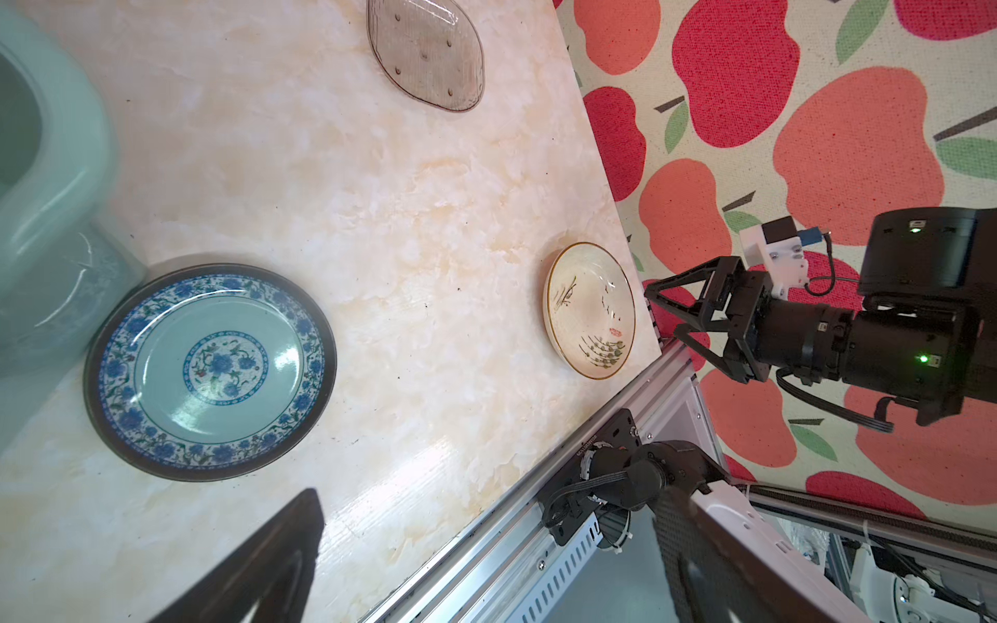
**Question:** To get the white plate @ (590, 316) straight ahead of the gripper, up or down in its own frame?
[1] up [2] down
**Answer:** [2]

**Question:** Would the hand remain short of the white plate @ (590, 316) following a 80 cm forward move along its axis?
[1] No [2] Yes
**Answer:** [1]

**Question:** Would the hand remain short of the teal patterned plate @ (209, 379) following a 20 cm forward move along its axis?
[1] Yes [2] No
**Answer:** [2]

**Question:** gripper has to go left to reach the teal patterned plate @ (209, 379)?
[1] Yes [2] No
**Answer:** [1]

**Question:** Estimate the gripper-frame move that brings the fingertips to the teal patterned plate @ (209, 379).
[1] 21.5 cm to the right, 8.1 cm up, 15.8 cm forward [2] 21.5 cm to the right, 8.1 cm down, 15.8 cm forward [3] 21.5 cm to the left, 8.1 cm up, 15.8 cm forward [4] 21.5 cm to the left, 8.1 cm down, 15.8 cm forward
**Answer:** [4]

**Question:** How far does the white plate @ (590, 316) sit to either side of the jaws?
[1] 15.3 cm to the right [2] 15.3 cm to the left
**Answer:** [1]

